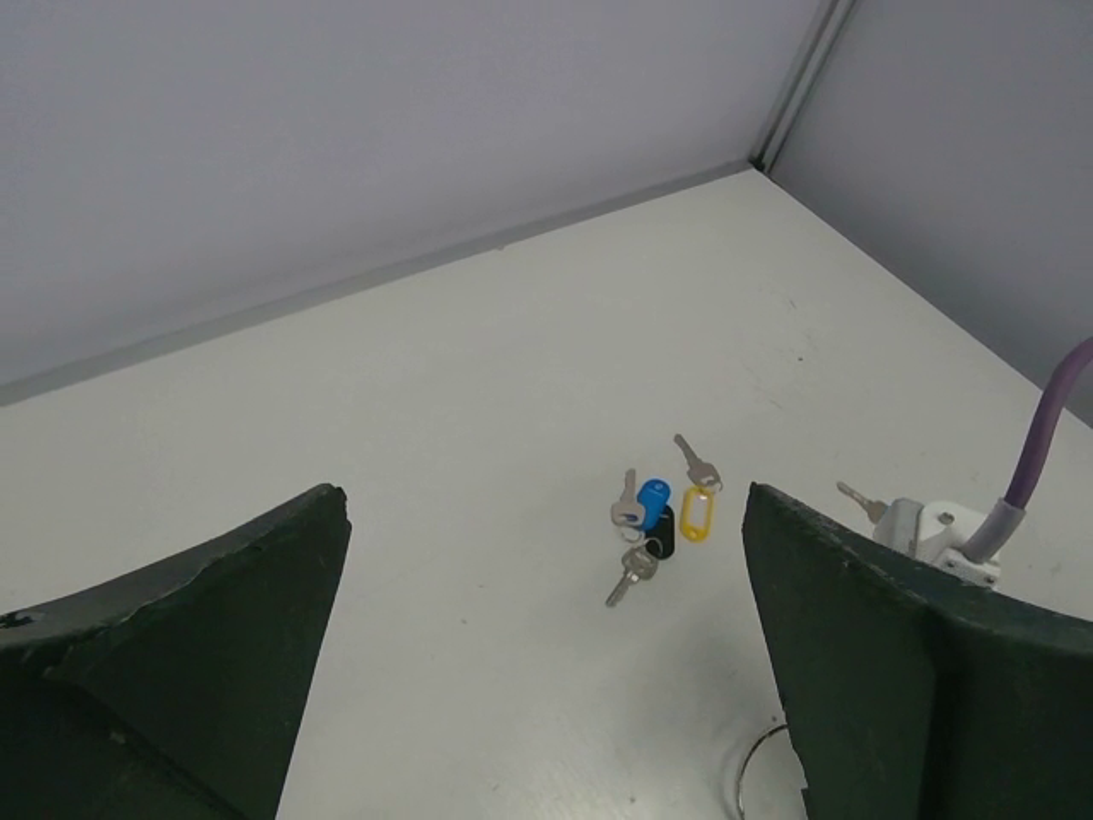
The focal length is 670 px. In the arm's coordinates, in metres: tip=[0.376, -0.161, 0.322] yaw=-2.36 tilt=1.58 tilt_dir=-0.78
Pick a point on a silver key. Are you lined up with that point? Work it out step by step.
Silver key: pixel (639, 564)
Going straight down, the gripper lands at: (457, 790)
Offset right in the picture ≈ 0.115 m
Offset up in the picture ≈ 0.152 m
Picture right, in the arm's axes = (cos(yaw), sin(yaw)) = (cos(-2.36), sin(-2.36)) = (-0.710, -0.704)
Picture up, in the arm's axes = (-sin(yaw), cos(yaw)) = (0.704, -0.710)
Move = offset right × picture right + offset up × picture up = 0.115 × (-0.710, -0.704) + 0.152 × (0.704, -0.710) = (0.025, -0.189) m
Goal = tip + move = (0.376, -0.161) + (0.025, -0.189) = (0.401, -0.350) m
Distance to move = √(0.025² + (-0.189)²) = 0.191 m
Lined up (within 0.02 m)? 0.191 ≥ 0.02, so no
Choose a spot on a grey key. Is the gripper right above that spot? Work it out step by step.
Grey key: pixel (627, 513)
Going straight down, the gripper lands at: (457, 790)
Offset right in the picture ≈ 0.108 m
Offset up in the picture ≈ 0.191 m
Picture right, in the arm's axes = (cos(yaw), sin(yaw)) = (cos(-2.36), sin(-2.36)) = (-0.710, -0.704)
Picture up, in the arm's axes = (-sin(yaw), cos(yaw)) = (0.704, -0.710)
Move = offset right × picture right + offset up × picture up = 0.108 × (-0.710, -0.704) + 0.191 × (0.704, -0.710) = (0.058, -0.212) m
Goal = tip + move = (0.376, -0.161) + (0.058, -0.212) = (0.434, -0.373) m
Distance to move = √(0.058² + (-0.212)²) = 0.220 m
Lined up (within 0.02 m)? 0.220 ≥ 0.02, so no
